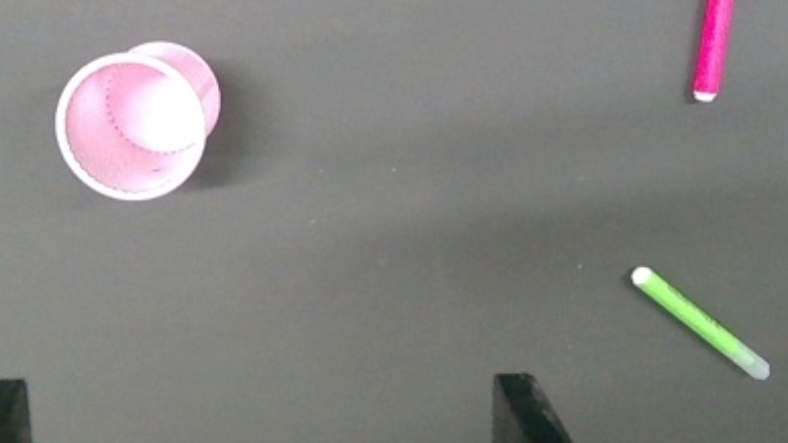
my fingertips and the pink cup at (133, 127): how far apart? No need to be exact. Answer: about 42 cm
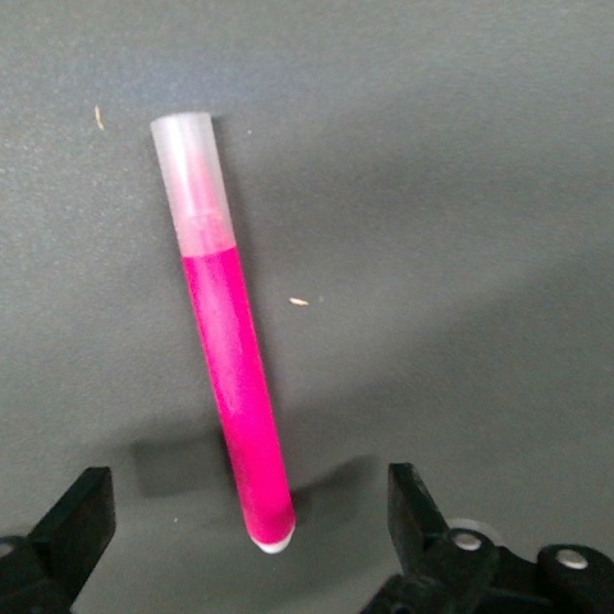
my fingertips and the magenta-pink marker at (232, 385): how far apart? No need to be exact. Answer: about 4 cm
